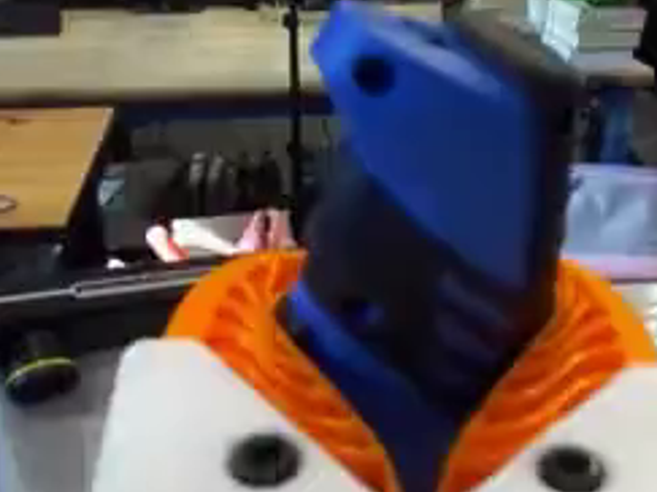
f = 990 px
Distance of the spot at (x=590, y=223) from the lens in centimeters? Return JSON.
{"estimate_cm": 84.9}
Can you estimate how far the spot at (x=112, y=323) is from the spot at (x=33, y=136) in centimeters? Return JSON.
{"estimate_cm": 148.0}
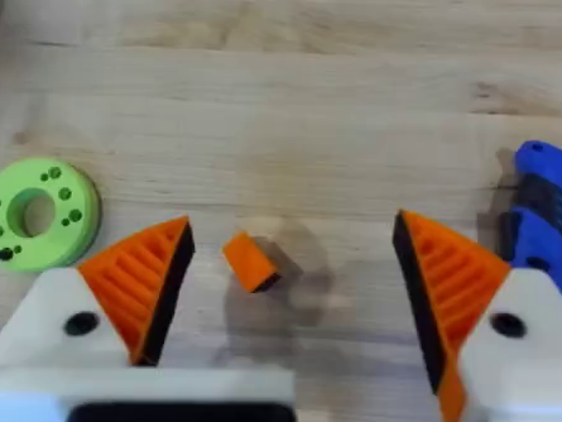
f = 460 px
Distance of the spot at (x=30, y=263) from the lens in centimeters? Return JSON.
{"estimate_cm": 34.3}
Can you estimate how far the spot at (x=207, y=224) is from the spot at (x=30, y=263) in centimeters? Return JSON.
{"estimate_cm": 13.2}
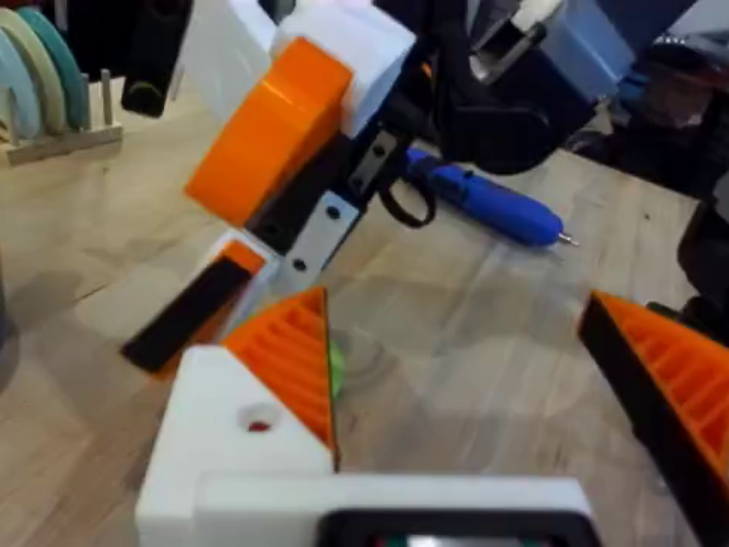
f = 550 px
Distance of the spot at (x=64, y=482) from the lens in centimeters? Return JSON.
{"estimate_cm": 27.7}
Can you estimate how far the spot at (x=483, y=263) is from the spot at (x=56, y=479) in centimeters? Return JSON.
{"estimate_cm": 41.8}
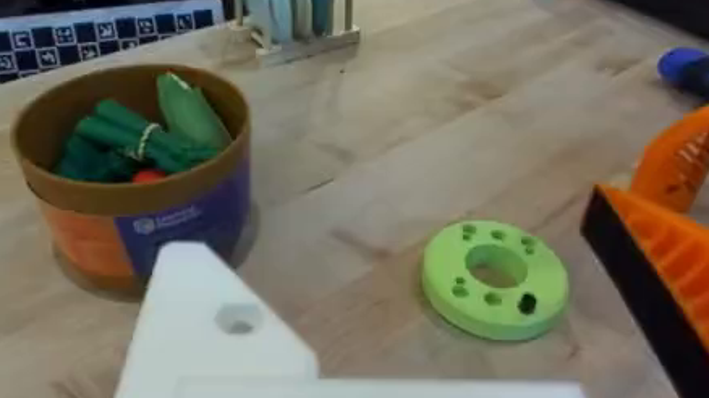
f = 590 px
Distance of the spot at (x=507, y=342) from the lens in centimeters? Return JSON.
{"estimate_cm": 36.0}
Can you estimate how far the spot at (x=533, y=49) is from the spot at (x=238, y=96) in centimeters? Return JSON.
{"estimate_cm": 42.7}
